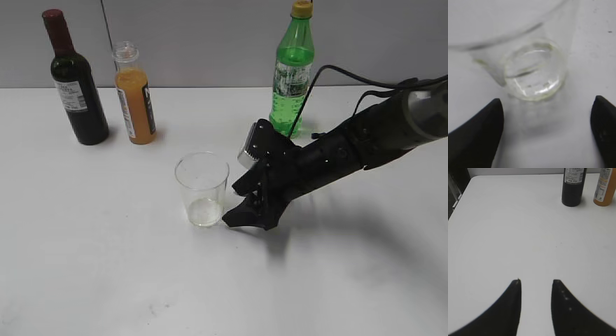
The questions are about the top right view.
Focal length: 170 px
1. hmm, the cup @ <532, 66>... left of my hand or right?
left
